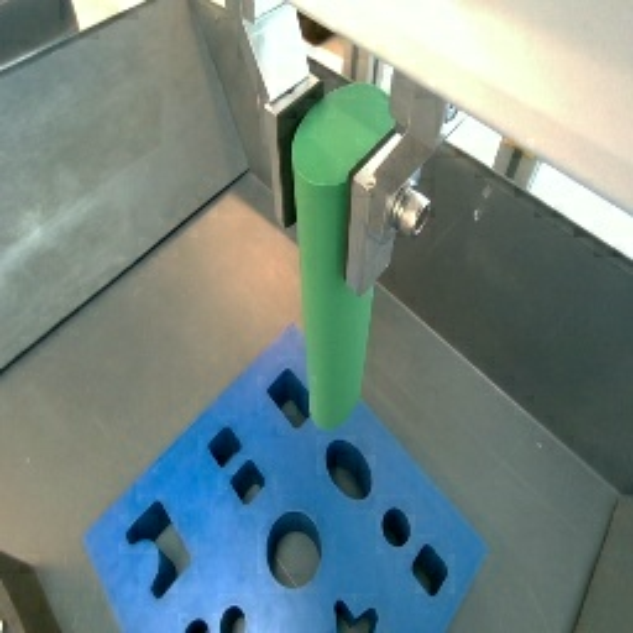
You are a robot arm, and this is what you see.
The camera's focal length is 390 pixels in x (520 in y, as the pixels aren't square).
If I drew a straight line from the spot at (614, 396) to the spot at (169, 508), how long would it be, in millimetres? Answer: 401 mm
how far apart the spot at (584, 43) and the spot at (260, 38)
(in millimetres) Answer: 88 mm
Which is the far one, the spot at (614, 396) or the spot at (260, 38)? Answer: The spot at (614, 396)
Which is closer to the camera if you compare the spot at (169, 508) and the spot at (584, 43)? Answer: The spot at (584, 43)
